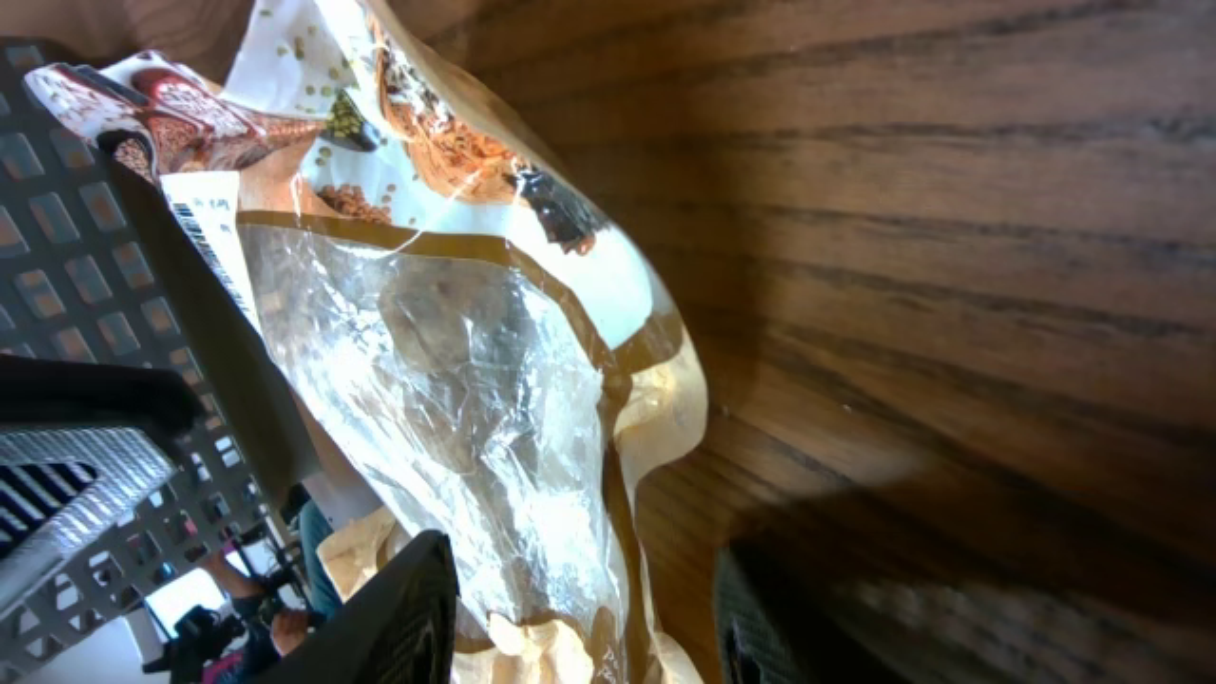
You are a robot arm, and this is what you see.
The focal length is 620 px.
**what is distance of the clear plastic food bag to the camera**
3 inches.

